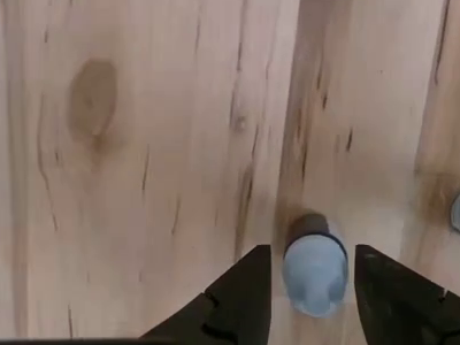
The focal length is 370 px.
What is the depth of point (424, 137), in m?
0.121
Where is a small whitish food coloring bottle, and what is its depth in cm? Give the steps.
Position in the image: (314, 263)
Endpoints: (283, 265), (346, 265)
Size in pixels = 346 - 283 = 63 px
Actual size ≈ 1.7 cm
Depth = focal length · actual size / size in pixels = 370 · 1.7 / 63 = 10.0 cm
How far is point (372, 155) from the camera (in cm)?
12.2
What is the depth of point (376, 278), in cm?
8.4
